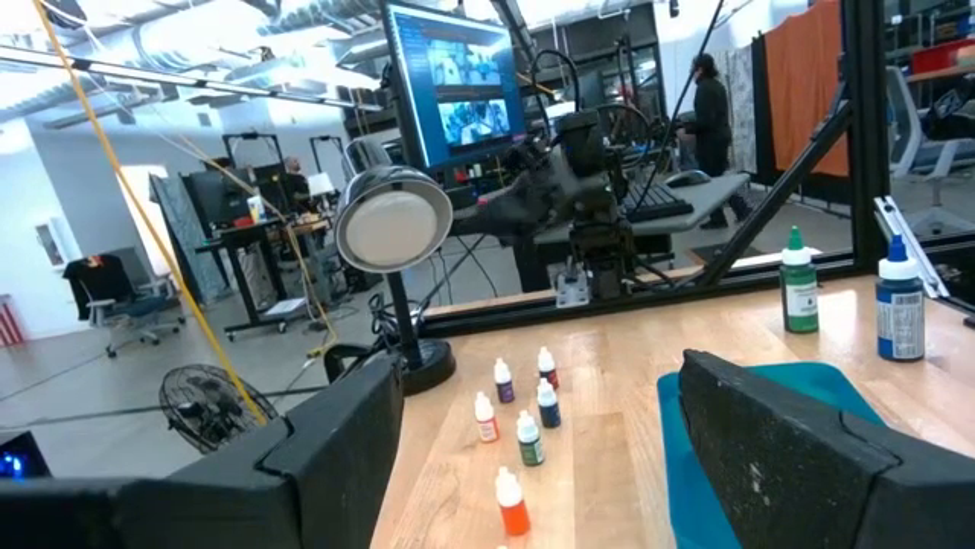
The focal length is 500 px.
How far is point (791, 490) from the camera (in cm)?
7.1
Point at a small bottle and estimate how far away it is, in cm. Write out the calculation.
Location: (529, 436)
Endpoints: (524, 410), (534, 466)
Size in pixels = sqrt((534 - 524)^2 + (466 - 410)^2) = 57 px
Physical size: about 4.9 cm
Distance = focal length * physical size / size in pixels = 500 * 4.9 / 57 = 43.0 cm
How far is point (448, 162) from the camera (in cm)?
127.0
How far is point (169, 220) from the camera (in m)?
3.792
